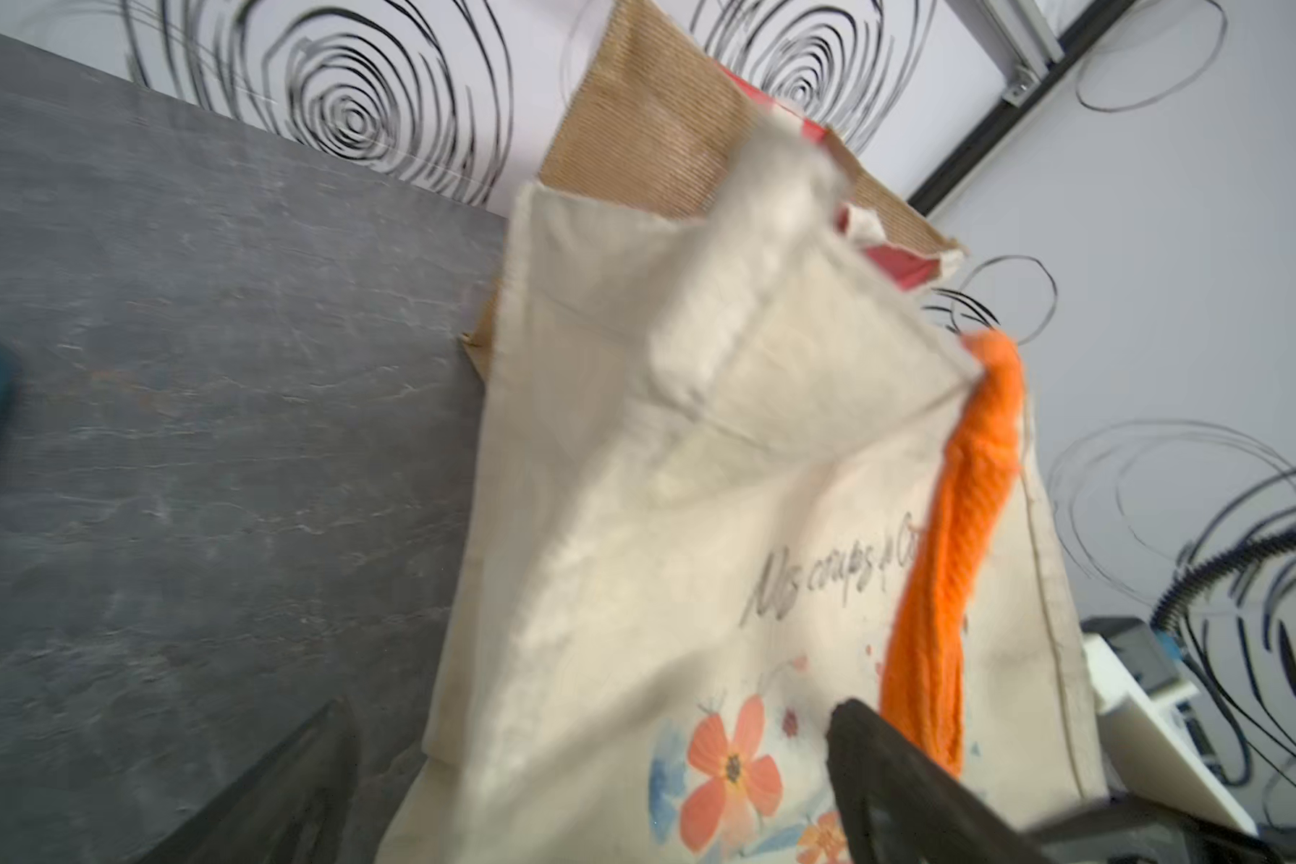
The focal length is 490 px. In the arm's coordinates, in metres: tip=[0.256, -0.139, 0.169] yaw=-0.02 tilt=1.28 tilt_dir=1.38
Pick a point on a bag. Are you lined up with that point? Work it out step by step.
Bag: at (661, 116)
Going straight down, the gripper lands at: (394, 830)
Error right in the picture ~ 0.015 m
Error up in the picture ~ 0.266 m
Picture right, in the arm's axes = (cos(yaw), sin(yaw)) = (cos(-0.02), sin(-0.02)) = (1.000, -0.020)
Picture up, in the arm's axes = (-sin(yaw), cos(yaw)) = (0.020, 1.000)
Move = error right * picture right + error up * picture up = 0.015 * (1.000, -0.020) + 0.266 * (0.020, 1.000) = (0.020, 0.266) m
Target = tip + move = (0.256, -0.139) + (0.020, 0.266) = (0.276, 0.127) m
Distance to move = sqrt(0.020**2 + 0.266**2) = 0.267 m
Lined up (within 0.02 m)? 0.267 >= 0.02, so no
